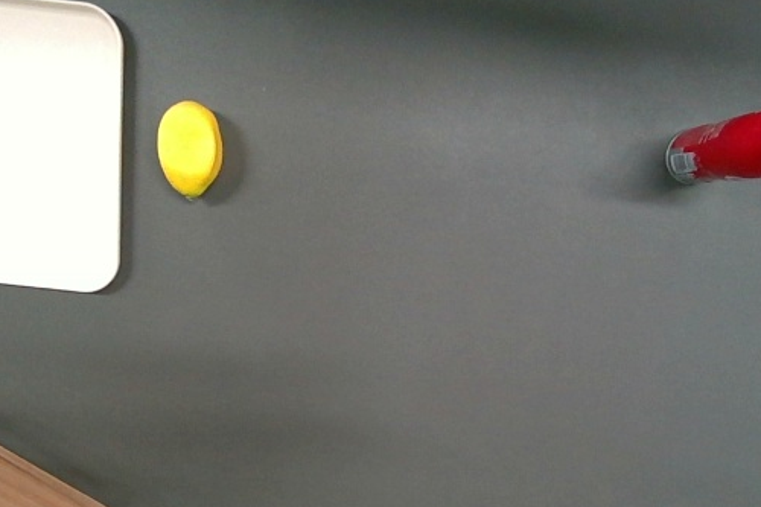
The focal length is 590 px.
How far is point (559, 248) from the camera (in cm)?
59.1
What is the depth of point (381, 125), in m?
0.567
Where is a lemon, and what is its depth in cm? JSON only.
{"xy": [189, 134], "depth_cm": 53.1}
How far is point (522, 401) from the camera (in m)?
0.620
